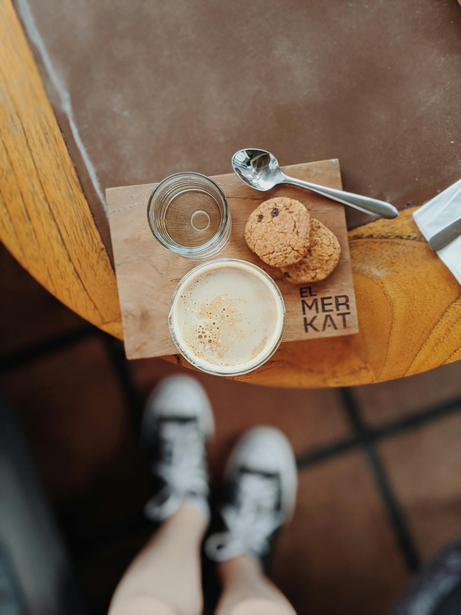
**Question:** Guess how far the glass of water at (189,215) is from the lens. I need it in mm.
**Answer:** 541

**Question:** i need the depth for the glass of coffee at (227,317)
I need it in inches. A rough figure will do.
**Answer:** 20

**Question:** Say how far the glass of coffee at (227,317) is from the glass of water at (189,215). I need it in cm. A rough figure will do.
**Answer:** 9

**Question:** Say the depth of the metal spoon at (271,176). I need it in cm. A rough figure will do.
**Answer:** 52

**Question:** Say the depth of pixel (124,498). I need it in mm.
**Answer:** 779

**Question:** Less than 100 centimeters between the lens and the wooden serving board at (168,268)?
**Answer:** Yes

